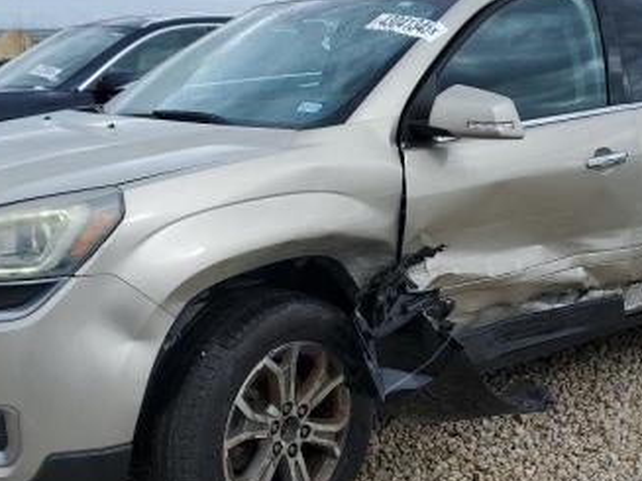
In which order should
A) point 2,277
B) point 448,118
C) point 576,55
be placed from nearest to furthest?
point 2,277
point 448,118
point 576,55

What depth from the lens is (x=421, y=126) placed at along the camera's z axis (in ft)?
11.5

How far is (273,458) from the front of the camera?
3.20 meters

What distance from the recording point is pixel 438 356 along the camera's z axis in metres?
3.58

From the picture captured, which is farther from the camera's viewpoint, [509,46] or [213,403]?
[509,46]

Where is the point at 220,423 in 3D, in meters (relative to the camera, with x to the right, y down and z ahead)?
(-0.28, 0.51, 3.00)

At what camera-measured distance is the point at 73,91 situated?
7448 millimetres

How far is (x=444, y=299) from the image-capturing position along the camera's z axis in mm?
3617

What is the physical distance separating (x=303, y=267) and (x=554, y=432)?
1.48 metres

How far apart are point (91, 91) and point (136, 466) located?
4663 millimetres

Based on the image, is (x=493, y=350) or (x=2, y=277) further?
(x=493, y=350)

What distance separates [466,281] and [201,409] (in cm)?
114

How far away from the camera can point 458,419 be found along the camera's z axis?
3749 millimetres

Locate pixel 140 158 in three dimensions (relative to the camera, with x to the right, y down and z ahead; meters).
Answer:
(-0.53, -0.24, 3.18)

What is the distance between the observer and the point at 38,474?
2841mm

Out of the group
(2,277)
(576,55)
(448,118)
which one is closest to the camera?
(2,277)

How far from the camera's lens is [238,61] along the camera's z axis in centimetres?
426

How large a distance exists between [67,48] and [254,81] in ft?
14.8

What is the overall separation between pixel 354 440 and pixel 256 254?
0.74 meters

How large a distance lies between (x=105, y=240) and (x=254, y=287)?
1.81 ft

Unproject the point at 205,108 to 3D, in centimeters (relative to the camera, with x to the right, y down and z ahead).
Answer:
(-42, -48, 393)

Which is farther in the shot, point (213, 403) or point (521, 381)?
point (521, 381)

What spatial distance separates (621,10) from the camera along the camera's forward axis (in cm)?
435
